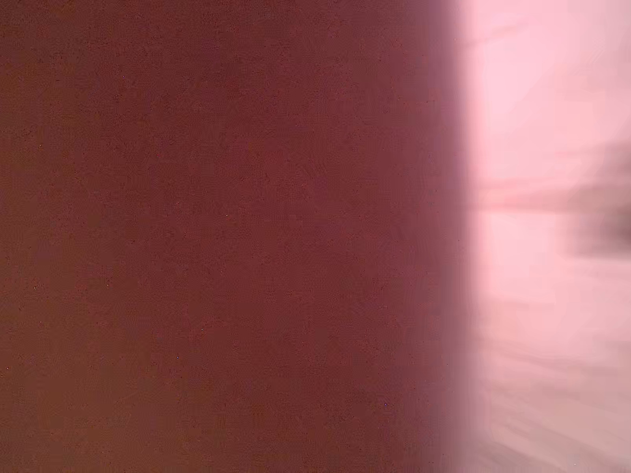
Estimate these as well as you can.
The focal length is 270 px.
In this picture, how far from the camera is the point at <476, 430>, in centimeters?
Around 6.8 cm.
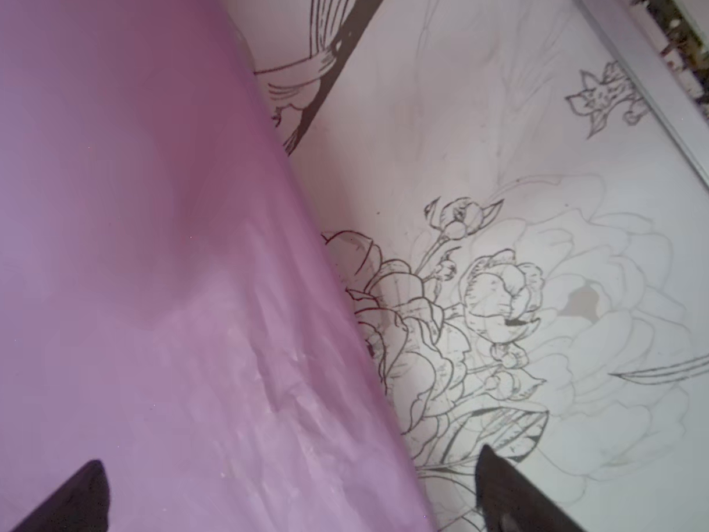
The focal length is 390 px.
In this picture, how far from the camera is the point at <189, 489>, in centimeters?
Around 14.7 cm.
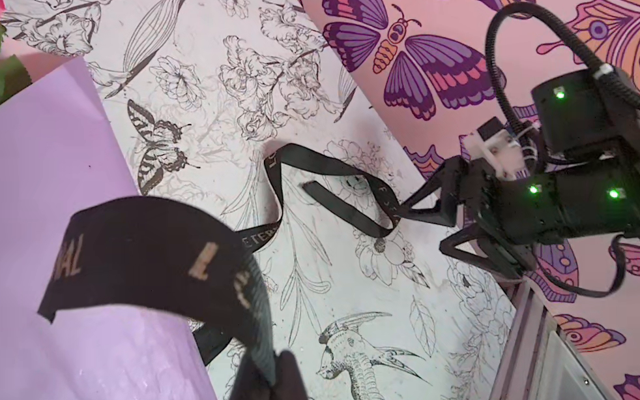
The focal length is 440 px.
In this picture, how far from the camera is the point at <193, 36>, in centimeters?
Around 47.9 cm.
